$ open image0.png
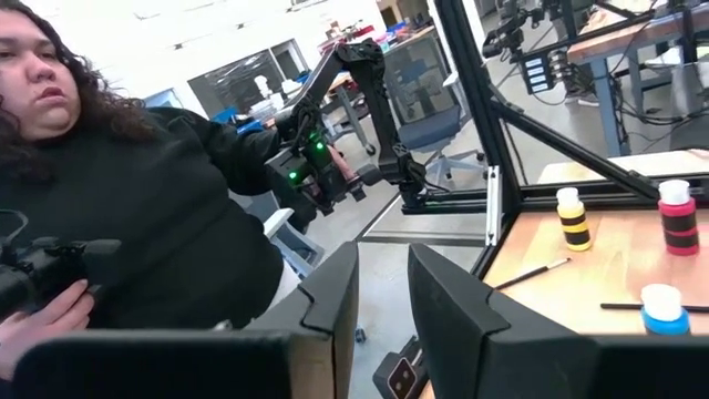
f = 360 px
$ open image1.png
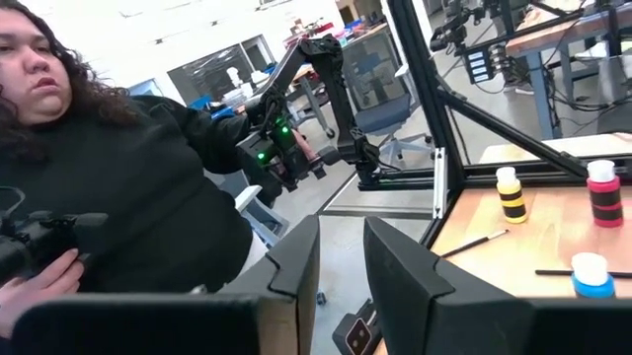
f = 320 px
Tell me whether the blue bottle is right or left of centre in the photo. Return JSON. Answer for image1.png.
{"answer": "right"}
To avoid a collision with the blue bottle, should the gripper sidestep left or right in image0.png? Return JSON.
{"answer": "left"}
